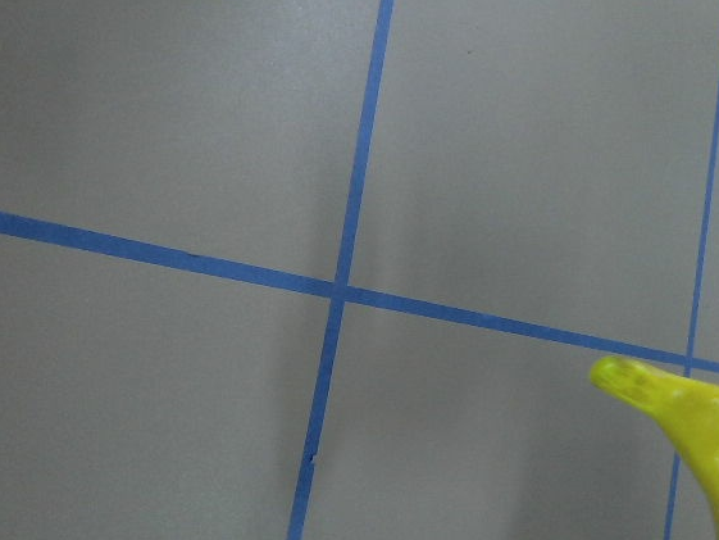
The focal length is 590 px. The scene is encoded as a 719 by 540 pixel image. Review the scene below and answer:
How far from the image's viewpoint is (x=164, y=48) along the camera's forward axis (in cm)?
32.7

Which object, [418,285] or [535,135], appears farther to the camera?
[535,135]

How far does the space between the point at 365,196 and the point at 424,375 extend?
0.461 feet

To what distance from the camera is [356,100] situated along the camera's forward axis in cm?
40.1

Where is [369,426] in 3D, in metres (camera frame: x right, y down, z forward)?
(0.007, 0.109, 0.417)

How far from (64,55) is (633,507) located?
63.1 centimetres

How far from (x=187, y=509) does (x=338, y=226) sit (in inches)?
7.71

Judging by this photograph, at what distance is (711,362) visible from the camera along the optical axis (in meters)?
0.688

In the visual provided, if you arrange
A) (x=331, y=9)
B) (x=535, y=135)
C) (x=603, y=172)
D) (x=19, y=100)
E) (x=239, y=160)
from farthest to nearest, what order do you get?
(x=603, y=172)
(x=535, y=135)
(x=331, y=9)
(x=239, y=160)
(x=19, y=100)

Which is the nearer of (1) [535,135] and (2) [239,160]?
(2) [239,160]

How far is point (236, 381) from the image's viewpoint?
14.16 inches

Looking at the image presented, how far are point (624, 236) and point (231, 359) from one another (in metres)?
0.412

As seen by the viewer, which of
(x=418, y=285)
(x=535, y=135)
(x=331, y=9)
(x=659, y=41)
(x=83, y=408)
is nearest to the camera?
(x=83, y=408)

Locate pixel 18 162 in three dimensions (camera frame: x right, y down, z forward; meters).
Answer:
(-0.169, -0.053, 0.289)

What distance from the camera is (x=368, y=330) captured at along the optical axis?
1.358 feet

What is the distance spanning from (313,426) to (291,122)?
0.197m

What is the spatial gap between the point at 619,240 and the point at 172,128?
17.19 inches

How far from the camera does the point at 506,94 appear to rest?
19.05 inches

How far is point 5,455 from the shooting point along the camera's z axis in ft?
0.956

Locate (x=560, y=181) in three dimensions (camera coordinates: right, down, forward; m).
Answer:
(0.176, -0.078, 0.525)

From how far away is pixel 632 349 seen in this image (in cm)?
59.7

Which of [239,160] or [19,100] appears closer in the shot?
[19,100]

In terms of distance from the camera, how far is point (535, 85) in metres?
0.502
